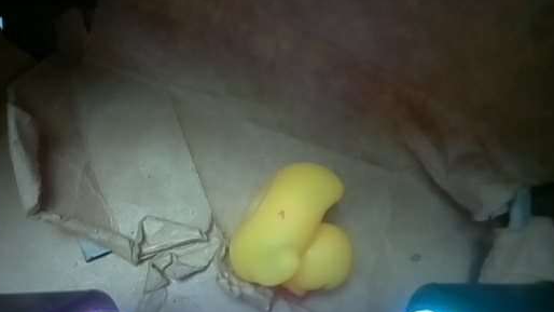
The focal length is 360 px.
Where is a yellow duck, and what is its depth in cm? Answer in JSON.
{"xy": [284, 246], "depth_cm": 7.6}
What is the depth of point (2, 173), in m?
0.105
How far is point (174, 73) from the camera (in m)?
0.113
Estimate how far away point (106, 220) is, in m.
0.101
